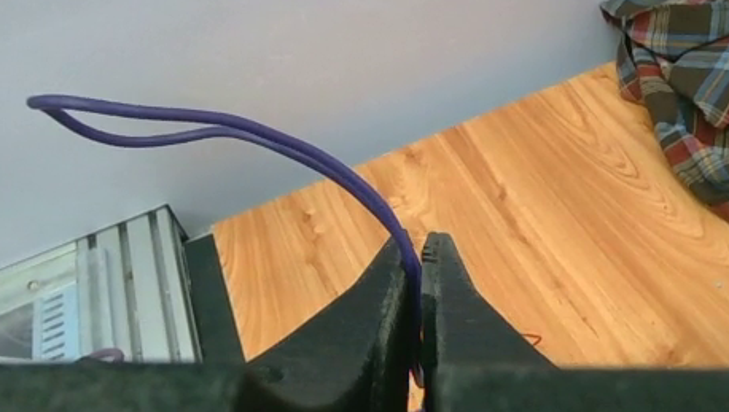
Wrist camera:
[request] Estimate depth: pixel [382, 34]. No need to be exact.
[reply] 66cm.
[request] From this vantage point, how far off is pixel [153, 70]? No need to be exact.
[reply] 62cm.
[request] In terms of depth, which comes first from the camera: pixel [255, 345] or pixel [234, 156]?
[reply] Pixel [255, 345].
